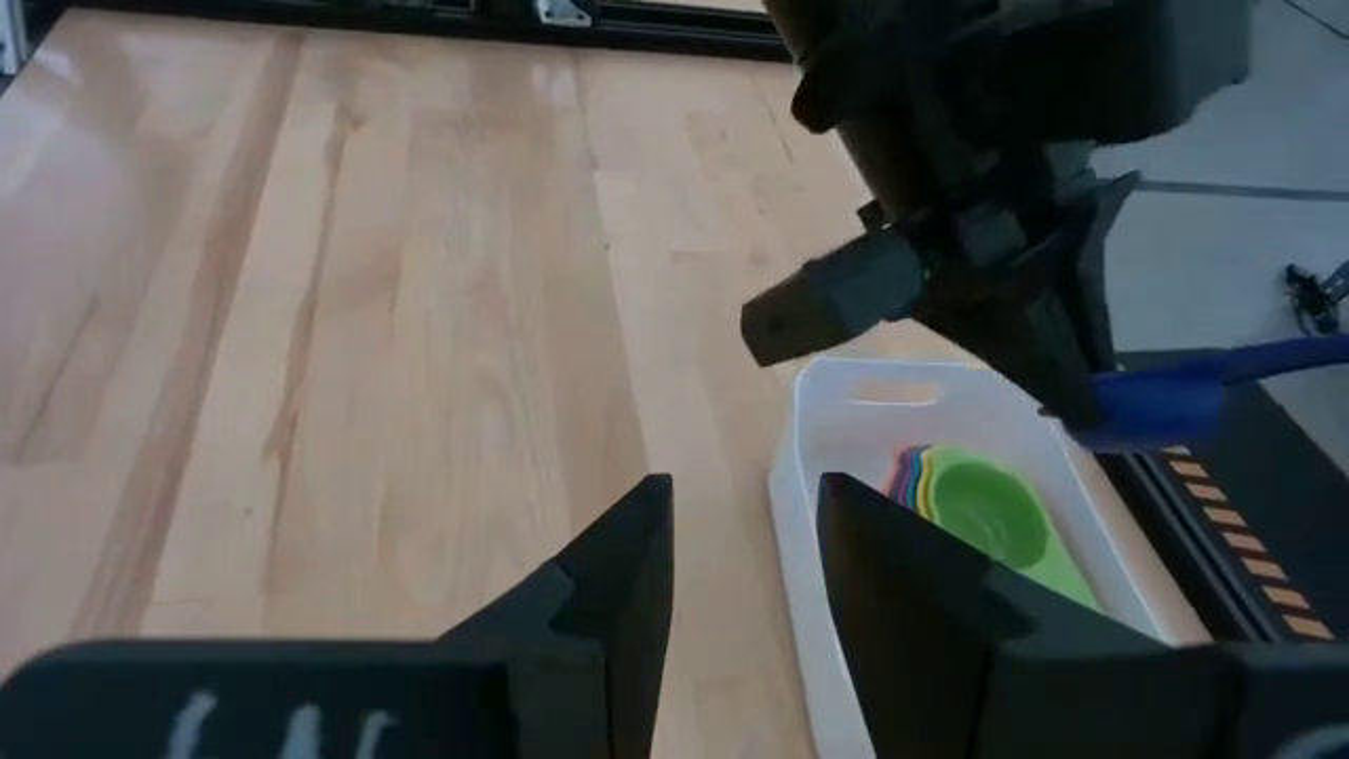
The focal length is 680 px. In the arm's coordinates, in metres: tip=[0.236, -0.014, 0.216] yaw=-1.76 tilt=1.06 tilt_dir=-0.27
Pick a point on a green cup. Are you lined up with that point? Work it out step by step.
Green cup: at (991, 513)
Going straight down, the gripper lands: below the picture
Gap right in the picture ≈ 0.162 m
Gap up in the picture ≈ 0.102 m
Picture right, in the arm's axes = (cos(yaw), sin(yaw)) = (cos(-1.76), sin(-1.76)) = (-0.188, -0.982)
Picture up, in the arm's axes = (-sin(yaw), cos(yaw)) = (0.982, -0.188)
Move = gap right × picture right + gap up × picture up = 0.162 × (-0.188, -0.982) + 0.102 × (0.982, -0.188) = (0.070, -0.178) m
Target = tip + move = (0.236, -0.014) + (0.070, -0.178) = (0.306, -0.192) m
Distance to move = √(0.070² + (-0.178)²) = 0.191 m
Lined up (within 0.02 m)? 0.191 ≥ 0.02, so no
